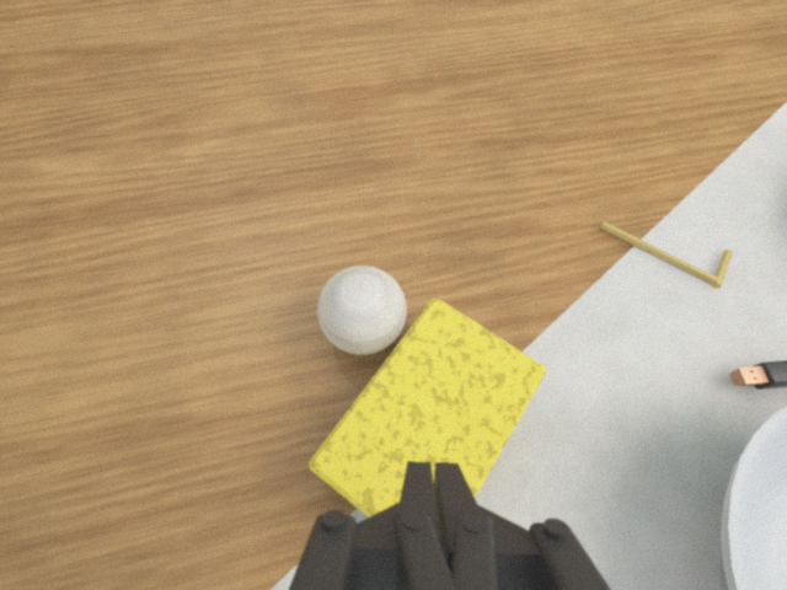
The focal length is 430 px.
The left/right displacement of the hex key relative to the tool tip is 5.8 in right.
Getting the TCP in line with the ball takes 1.0 in left and 1.1 in up.
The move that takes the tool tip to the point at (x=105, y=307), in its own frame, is 6.5 in left, 0.9 in up and 4.9 in forward.
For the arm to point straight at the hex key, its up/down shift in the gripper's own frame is 1.8 in up.
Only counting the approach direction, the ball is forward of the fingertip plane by 3.4 in.
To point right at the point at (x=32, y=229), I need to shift 8.7 in left and 2.5 in up.
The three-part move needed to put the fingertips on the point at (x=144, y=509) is 4.7 in left, 2.2 in down and 2.8 in forward.
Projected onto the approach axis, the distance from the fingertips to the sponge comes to 2.7 in.
